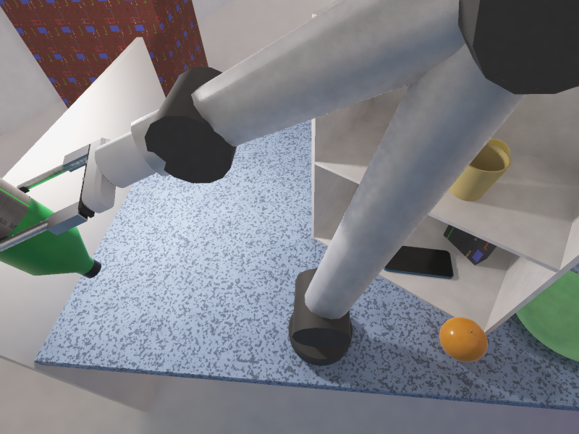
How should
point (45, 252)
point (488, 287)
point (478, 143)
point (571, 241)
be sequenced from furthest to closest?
point (488, 287)
point (571, 241)
point (45, 252)
point (478, 143)

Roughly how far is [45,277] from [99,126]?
39.7cm

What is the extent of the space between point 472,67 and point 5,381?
1730mm

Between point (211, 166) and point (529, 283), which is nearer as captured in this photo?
point (211, 166)

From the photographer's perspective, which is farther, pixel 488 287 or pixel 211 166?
pixel 488 287

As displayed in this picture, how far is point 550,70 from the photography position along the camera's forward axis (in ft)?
0.559

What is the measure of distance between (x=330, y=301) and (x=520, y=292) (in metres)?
0.359

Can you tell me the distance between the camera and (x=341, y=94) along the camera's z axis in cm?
24.7

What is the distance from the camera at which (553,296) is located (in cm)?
68.0

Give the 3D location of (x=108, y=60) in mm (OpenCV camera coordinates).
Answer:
(-826, -714, 1435)

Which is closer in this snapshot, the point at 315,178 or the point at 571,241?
the point at 571,241

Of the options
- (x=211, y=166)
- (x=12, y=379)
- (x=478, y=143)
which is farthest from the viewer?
(x=12, y=379)

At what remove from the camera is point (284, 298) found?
28.09 inches

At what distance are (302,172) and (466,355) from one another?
2.058ft

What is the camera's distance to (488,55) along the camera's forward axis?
0.547 ft

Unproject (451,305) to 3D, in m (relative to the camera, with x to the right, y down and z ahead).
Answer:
(0.348, 0.190, 0.675)

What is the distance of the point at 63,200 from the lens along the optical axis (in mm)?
715

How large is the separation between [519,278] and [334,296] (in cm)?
40.9

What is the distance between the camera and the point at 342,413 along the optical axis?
108.5cm

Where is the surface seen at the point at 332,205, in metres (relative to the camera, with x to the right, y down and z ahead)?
(0.112, -0.029, 0.816)

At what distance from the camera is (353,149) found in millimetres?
630

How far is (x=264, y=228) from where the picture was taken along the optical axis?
0.843 m

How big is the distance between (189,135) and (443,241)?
2.212ft
